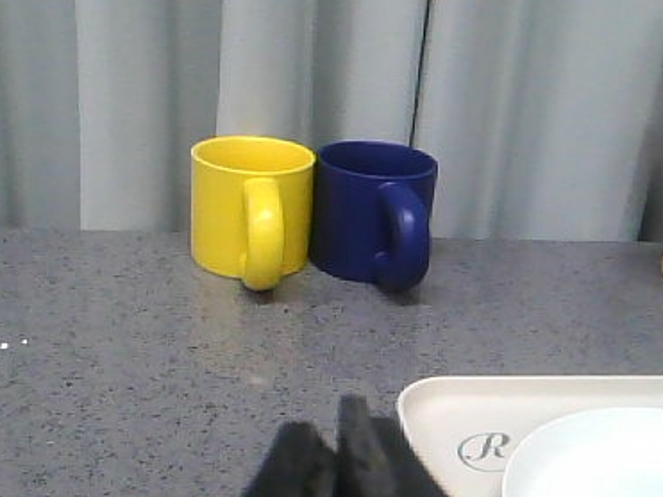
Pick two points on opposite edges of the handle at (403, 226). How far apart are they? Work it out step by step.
Physical size ≈ 7.0 cm
Endpoints: (400, 291), (406, 187)
Size in pixels = √((406 - 400)² + (291 - 187)²) = 104 px
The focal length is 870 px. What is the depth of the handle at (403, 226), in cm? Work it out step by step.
Distance = focal length · physical size / size in pixels = 870 · 7.0 / 104 = 58.6 cm
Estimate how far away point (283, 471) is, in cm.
10.3
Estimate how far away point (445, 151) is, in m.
0.687
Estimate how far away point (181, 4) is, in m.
0.640
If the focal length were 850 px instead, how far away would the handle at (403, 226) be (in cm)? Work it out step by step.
Distance = focal length · physical size / size in pixels = 850 · 7.0 / 104 = 57.2 cm
